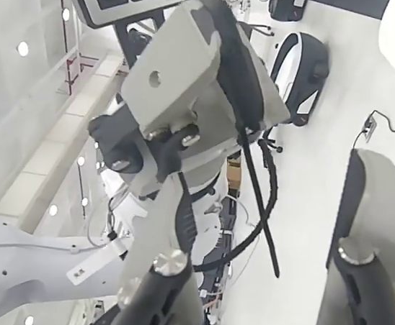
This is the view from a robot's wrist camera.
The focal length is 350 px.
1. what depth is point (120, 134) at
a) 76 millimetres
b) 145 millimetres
b
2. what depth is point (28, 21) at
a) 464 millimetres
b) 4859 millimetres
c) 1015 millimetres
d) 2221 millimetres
b
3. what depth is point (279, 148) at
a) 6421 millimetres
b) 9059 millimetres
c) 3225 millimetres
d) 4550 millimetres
c
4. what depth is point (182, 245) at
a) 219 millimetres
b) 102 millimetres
b
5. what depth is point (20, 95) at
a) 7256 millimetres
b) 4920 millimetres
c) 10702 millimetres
b
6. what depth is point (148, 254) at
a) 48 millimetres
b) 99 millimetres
b
